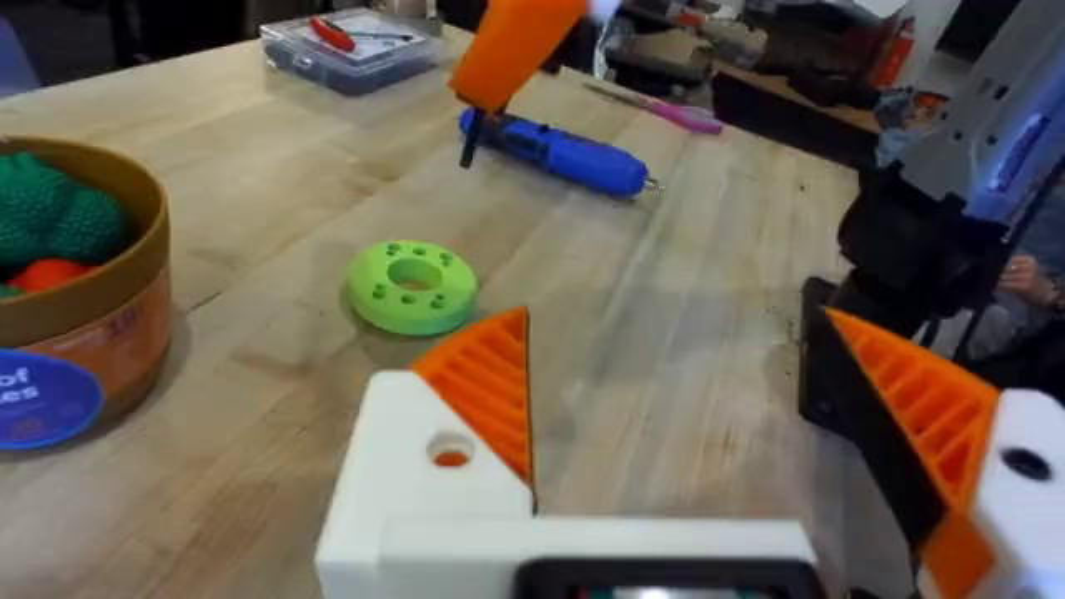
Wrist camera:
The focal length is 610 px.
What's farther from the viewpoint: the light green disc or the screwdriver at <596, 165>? The screwdriver
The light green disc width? ~8.7cm
